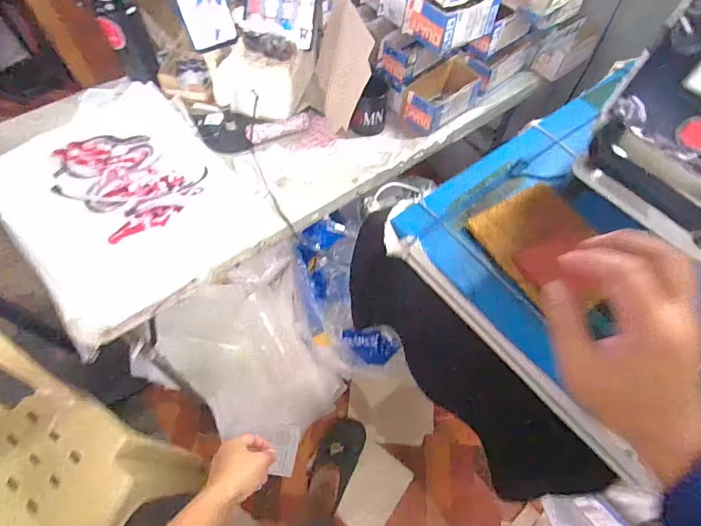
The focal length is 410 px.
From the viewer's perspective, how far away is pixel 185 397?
1317 millimetres

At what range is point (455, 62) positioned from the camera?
3.134 feet

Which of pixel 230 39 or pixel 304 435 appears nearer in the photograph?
pixel 230 39

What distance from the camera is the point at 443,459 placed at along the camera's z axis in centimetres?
128.2

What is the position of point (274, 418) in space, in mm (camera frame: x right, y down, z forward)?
(-232, 478, 1289)

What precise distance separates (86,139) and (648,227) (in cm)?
103.8

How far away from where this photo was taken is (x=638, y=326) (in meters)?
0.249

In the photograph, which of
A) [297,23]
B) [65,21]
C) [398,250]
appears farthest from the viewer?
[65,21]

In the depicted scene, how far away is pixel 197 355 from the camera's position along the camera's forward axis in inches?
54.15

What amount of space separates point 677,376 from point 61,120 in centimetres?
115.2

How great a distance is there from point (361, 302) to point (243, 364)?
67.8 centimetres

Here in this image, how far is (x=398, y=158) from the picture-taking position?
877mm

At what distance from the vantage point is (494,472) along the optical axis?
733 millimetres

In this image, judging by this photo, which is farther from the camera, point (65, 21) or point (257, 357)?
point (65, 21)

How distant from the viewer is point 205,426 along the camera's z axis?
1284mm

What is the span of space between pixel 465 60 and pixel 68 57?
196.5 cm

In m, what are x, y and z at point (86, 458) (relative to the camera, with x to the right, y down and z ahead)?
(-0.547, 0.406, 0.879)

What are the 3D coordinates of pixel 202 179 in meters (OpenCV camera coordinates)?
(-0.298, -0.169, 0.837)

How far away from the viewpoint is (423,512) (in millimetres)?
1219

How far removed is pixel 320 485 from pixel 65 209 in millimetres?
902

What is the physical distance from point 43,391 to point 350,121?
3.008 feet

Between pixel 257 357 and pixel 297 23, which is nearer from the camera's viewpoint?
pixel 297 23

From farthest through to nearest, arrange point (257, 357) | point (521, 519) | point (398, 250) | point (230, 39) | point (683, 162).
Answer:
point (257, 357), point (521, 519), point (230, 39), point (398, 250), point (683, 162)
